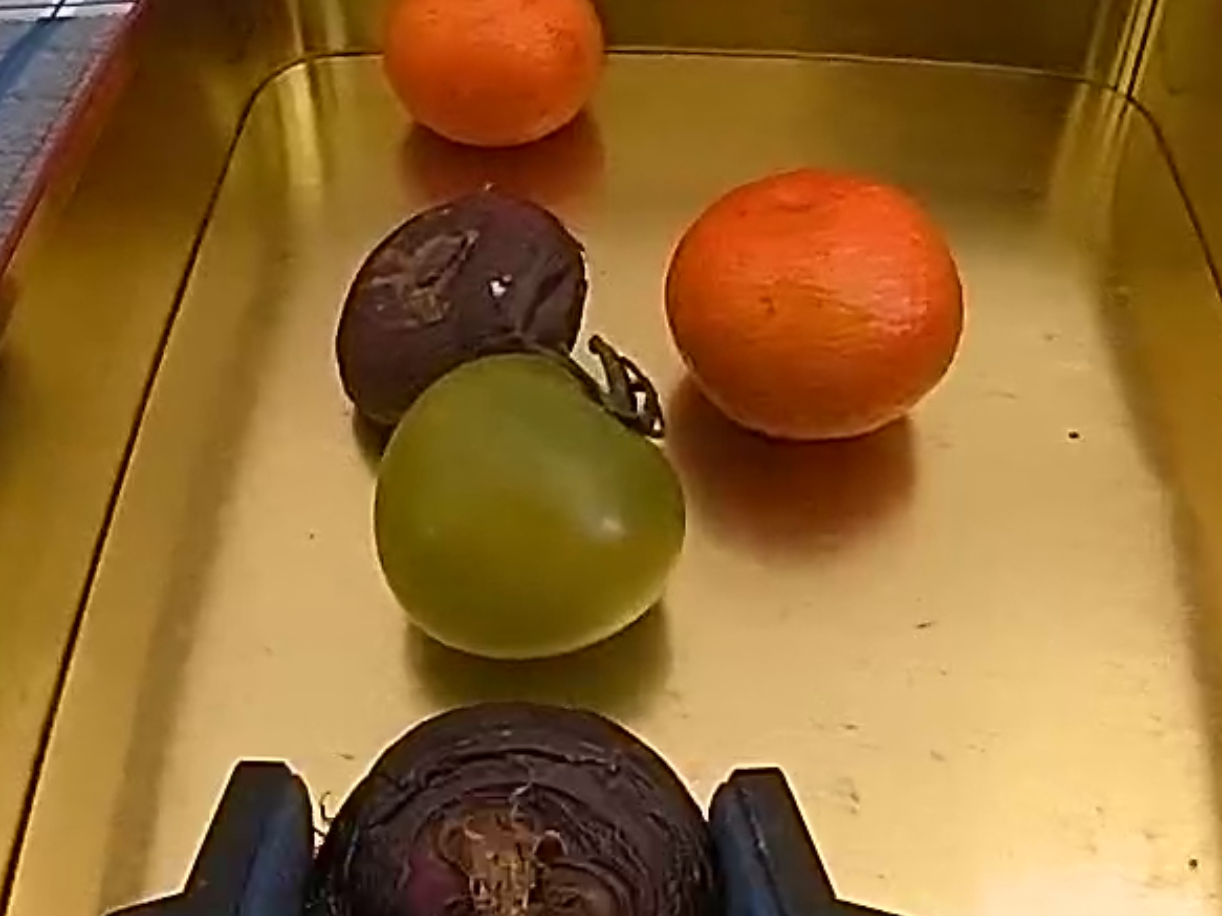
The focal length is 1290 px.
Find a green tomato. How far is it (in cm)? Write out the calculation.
Pixel: (522, 514)
Opposite edges: (404, 413), (630, 622)
Size in pixels = √((630 - 404)² + (622 - 413)²) = 308 px
True size ≈ 3.6 cm
Depth = focal length · true size / size in pixels = 1290 · 3.6 / 308 = 15.1 cm
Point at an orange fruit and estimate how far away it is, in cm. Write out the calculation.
Pixel: (814, 298)
Opposite edges: (680, 350), (952, 259)
Size in pixels = √((952 - 680)² + (350 - 259)²) = 287 px
True size ≈ 3.9 cm
Depth = focal length · true size / size in pixels = 1290 · 3.9 / 287 = 17.5 cm
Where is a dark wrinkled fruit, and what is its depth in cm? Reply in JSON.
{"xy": [512, 893], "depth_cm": 11.4}
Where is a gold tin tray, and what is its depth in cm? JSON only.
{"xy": [1164, 667], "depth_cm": 15.6}
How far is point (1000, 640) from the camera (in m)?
0.16
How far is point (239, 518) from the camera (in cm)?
18.2
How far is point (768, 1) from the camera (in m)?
0.23
